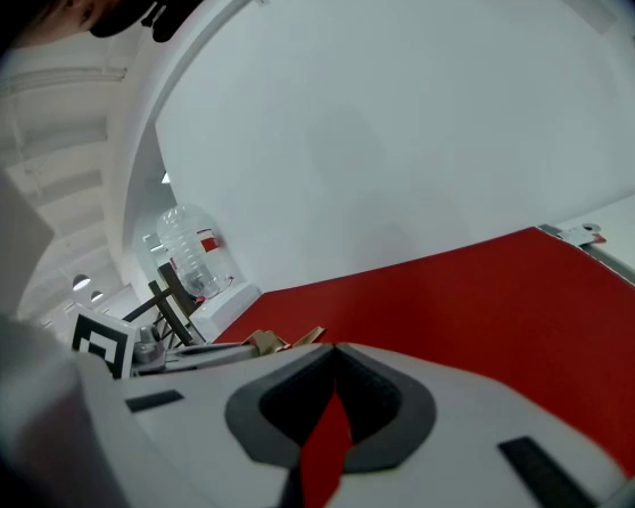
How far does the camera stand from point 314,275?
27.18 inches

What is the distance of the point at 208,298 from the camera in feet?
2.472

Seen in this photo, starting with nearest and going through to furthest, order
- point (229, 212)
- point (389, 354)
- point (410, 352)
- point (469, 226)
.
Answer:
point (389, 354) → point (410, 352) → point (469, 226) → point (229, 212)

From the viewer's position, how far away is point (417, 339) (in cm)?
25.7

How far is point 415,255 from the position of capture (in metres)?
0.500

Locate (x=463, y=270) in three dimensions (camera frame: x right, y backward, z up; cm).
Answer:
(36.3, -34.1, -3.8)

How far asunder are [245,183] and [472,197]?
80.7 centimetres

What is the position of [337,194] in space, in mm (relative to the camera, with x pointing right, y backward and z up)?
(63, -537, 194)

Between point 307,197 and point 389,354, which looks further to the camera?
point 307,197

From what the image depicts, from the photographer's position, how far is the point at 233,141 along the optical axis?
2.020 ft

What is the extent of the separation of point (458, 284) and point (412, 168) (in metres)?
0.336

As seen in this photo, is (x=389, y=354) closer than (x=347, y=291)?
Yes

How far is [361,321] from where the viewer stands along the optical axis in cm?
37.4

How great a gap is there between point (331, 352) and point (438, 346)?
9.83 inches

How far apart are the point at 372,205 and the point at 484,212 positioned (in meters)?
0.343

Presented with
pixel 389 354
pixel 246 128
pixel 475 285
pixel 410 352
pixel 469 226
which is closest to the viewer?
pixel 389 354

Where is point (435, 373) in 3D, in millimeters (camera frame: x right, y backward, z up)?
(49, -53, -50)

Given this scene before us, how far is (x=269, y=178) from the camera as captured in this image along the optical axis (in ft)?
2.012

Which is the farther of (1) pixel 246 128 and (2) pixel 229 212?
(2) pixel 229 212

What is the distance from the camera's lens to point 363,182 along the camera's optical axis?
49.2cm

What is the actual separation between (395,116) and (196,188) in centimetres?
96.6

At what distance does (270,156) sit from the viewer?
580mm

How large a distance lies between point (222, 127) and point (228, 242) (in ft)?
1.771
